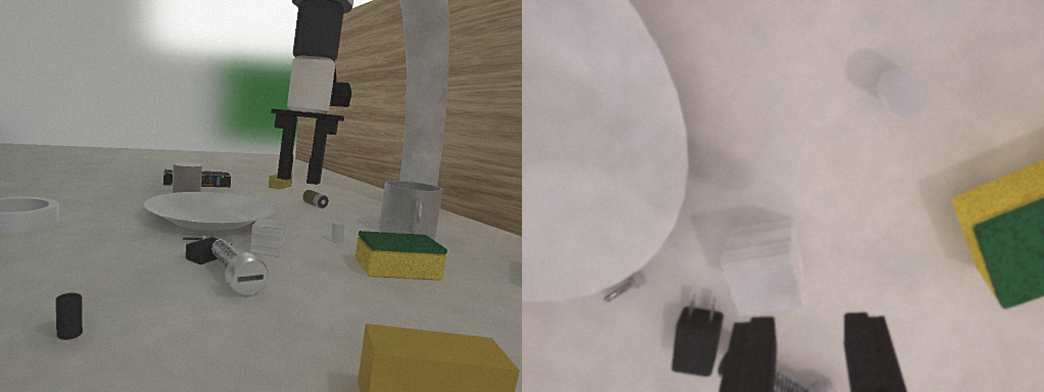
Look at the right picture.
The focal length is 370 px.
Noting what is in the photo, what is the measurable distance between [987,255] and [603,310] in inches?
9.22

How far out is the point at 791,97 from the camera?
7.26 inches

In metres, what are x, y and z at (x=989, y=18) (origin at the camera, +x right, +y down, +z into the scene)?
(0.094, -0.080, 0.162)

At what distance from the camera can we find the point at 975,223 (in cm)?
17.5

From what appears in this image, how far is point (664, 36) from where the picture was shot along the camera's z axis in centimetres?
17.7

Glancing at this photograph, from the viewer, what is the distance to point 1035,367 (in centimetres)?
25.6

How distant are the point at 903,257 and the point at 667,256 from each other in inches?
5.64

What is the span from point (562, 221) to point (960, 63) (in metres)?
0.225

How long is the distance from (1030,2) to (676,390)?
32.3 centimetres

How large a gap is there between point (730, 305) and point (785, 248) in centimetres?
8.2

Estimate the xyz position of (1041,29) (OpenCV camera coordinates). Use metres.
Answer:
(0.119, -0.077, 0.162)

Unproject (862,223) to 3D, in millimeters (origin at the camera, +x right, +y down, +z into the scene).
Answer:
(47, 16, 213)

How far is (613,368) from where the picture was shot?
277 millimetres

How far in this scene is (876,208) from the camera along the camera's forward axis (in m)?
0.208

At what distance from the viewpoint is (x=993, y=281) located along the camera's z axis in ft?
0.596

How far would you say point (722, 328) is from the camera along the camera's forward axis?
25.5 centimetres

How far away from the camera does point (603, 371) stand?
10.99 inches
